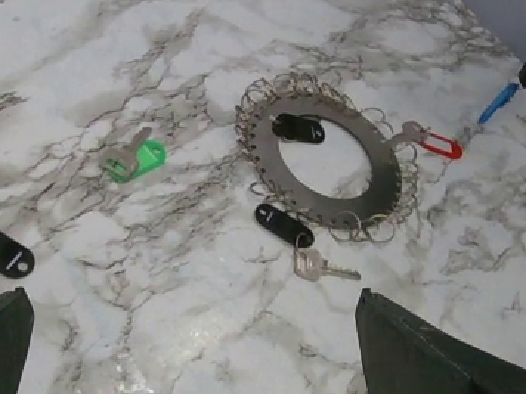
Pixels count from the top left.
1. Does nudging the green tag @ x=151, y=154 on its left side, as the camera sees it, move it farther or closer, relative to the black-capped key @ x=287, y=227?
closer
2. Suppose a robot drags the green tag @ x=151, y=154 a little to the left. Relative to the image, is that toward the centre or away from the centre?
away from the centre
